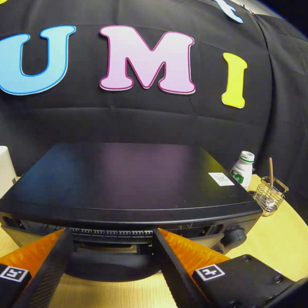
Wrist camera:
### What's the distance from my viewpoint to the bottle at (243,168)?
15.4 inches

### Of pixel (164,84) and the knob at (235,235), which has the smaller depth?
the knob at (235,235)

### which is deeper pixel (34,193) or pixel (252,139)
pixel (252,139)

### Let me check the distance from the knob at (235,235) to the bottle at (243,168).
10.0 inches

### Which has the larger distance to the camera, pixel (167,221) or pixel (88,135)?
pixel (88,135)

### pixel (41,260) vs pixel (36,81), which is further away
pixel (36,81)

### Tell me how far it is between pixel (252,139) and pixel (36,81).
41.4 inches

